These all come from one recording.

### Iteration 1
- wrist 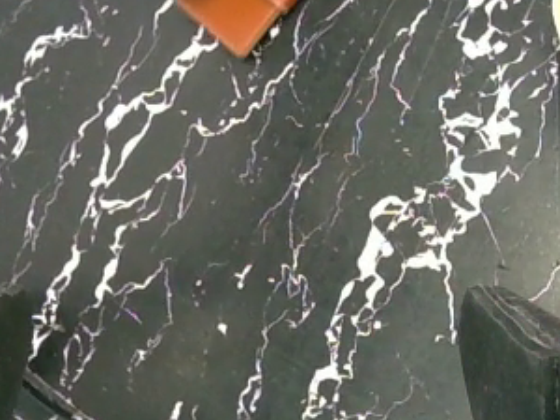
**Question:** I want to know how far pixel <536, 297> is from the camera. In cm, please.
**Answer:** 38.1


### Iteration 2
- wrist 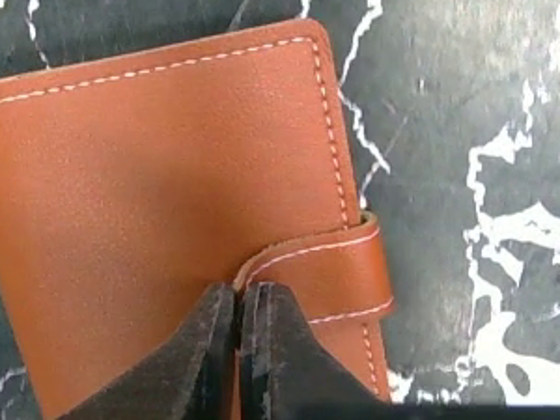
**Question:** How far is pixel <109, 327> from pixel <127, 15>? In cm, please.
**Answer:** 6.6

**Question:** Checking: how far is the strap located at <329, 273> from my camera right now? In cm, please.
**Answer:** 15.1

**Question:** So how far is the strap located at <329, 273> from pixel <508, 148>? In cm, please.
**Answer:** 4.7

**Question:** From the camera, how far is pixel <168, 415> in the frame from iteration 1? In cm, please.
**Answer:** 45.3


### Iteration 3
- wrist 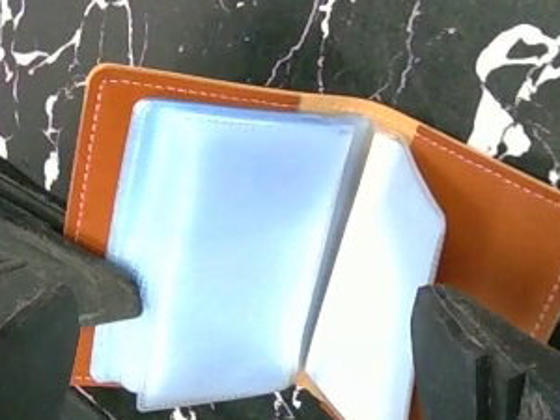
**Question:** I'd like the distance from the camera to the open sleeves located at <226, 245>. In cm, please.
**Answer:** 20.8

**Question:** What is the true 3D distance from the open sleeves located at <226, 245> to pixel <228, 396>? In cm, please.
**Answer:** 5.6

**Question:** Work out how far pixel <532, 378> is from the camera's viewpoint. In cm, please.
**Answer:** 9.2

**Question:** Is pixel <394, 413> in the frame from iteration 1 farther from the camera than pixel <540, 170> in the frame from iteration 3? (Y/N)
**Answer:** Y


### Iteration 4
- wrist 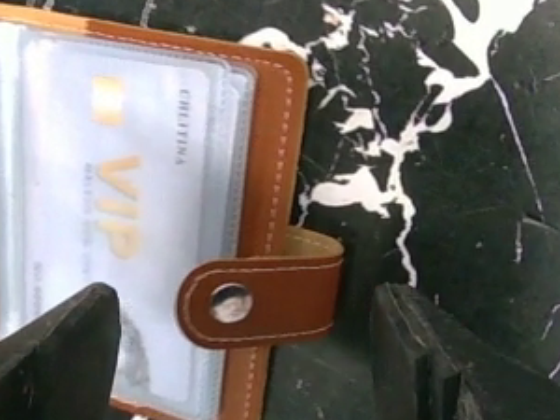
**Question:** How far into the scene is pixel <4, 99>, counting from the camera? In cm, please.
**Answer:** 18.8

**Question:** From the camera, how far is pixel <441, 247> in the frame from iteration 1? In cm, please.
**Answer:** 40.8


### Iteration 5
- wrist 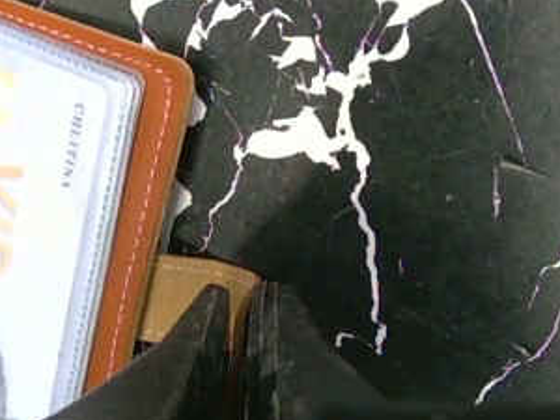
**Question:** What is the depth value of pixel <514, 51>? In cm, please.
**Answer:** 13.0

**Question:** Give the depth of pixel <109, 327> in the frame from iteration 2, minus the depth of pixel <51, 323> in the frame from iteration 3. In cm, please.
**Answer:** 2.7


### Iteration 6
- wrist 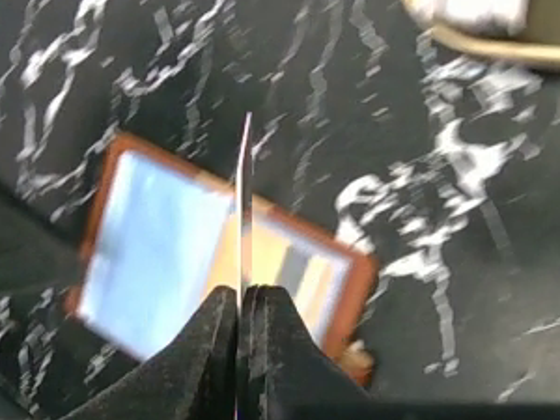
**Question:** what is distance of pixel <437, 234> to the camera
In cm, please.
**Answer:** 30.3

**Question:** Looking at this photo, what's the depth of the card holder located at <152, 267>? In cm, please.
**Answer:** 37.0

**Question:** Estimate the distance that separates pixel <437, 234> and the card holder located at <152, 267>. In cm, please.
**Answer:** 14.7

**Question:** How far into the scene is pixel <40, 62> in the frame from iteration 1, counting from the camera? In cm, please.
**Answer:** 57.3

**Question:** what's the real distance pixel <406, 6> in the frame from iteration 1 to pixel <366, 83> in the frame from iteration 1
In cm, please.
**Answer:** 5.4

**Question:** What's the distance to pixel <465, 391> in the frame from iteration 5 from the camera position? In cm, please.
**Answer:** 15.0

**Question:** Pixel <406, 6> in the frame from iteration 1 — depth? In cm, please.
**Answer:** 45.3

